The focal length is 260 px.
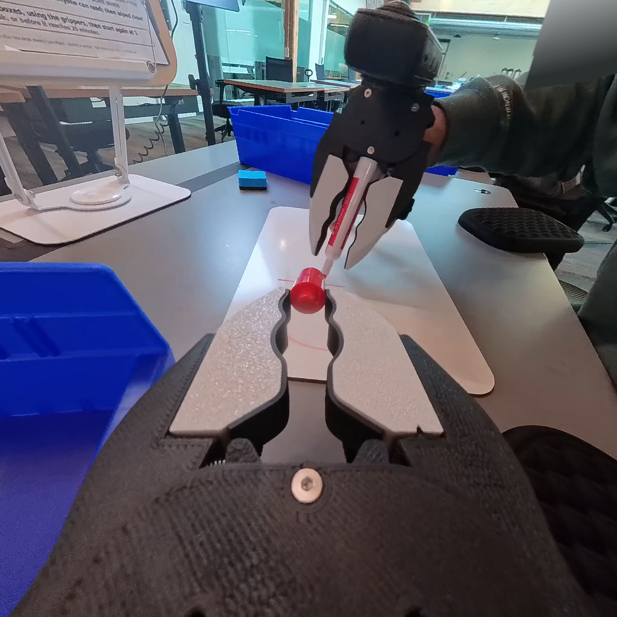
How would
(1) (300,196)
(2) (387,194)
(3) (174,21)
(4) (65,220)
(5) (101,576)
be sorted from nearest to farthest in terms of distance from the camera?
(5) (101,576), (2) (387,194), (4) (65,220), (1) (300,196), (3) (174,21)

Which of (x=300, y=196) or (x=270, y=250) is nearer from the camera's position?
(x=270, y=250)

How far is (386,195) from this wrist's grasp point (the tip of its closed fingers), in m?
0.144

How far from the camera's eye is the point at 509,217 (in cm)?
43.4

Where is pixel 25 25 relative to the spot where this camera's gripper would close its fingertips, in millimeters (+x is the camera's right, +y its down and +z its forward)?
(-267, -259, 100)

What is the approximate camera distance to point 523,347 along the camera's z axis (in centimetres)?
24.1

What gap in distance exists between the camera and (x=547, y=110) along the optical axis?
263mm

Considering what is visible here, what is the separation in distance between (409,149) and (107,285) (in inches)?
9.15

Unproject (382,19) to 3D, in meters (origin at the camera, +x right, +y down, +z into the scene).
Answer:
(0.038, -0.149, 0.133)

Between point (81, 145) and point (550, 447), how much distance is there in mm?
2706

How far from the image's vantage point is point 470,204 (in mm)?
527

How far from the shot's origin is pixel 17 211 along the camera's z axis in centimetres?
33.8

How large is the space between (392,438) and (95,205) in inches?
18.56

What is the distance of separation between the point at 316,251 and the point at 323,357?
116 millimetres

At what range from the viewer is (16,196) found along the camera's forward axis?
0.328 meters

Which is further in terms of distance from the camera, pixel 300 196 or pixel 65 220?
pixel 300 196

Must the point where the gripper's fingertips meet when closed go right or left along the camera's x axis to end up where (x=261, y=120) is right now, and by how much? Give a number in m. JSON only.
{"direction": "left", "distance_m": 0.091}

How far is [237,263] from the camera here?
30.2 centimetres

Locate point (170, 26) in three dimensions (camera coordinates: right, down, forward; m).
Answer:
(-2.222, -4.523, 4.157)

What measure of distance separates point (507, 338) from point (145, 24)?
22.63 inches

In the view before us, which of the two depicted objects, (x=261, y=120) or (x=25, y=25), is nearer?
(x=25, y=25)

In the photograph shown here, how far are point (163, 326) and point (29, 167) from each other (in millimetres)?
3574

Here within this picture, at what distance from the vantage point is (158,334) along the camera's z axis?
140 millimetres

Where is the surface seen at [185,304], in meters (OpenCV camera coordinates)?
(-0.116, -0.004, 0.245)

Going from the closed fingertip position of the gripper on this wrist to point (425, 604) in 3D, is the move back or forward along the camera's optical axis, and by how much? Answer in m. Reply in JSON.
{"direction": "back", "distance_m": 0.107}

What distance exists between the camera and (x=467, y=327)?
0.836 ft

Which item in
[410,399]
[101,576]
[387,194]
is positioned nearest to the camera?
[101,576]
